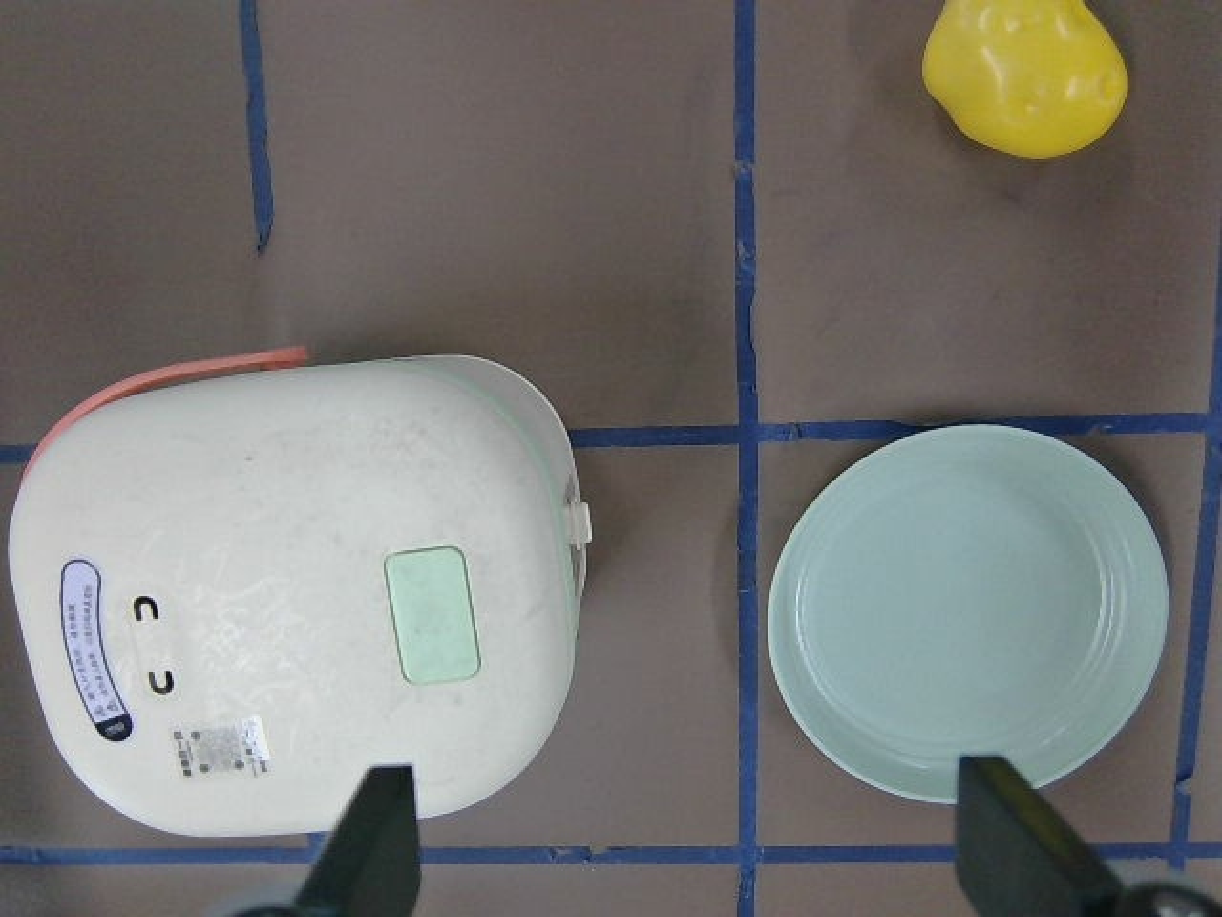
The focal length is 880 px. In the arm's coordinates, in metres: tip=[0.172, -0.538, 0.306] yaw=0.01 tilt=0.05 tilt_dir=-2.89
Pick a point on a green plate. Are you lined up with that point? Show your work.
Green plate: pixel (969, 597)
Spot straight below the gripper: (669, 506)
Gap right in the image ~ 0.157 m
Gap up in the image ~ -0.050 m
Image right, in the arm's axes = (cos(yaw), sin(yaw)) = (cos(0.01), sin(0.01)) = (1.000, 0.010)
Image up, in the arm's axes = (-sin(yaw), cos(yaw)) = (-0.010, 1.000)
Move = gap right * image right + gap up * image up = 0.157 * (1.000, 0.010) + (-0.050) * (-0.010, 1.000) = (0.158, -0.048) m
Goal = tip + move = (0.172, -0.538) + (0.158, -0.048) = (0.330, -0.586) m
Length of the move = sqrt(0.158**2 + (-0.048)**2) = 0.165 m
Lined up (within 0.02 m)? 0.165 >= 0.02, so no
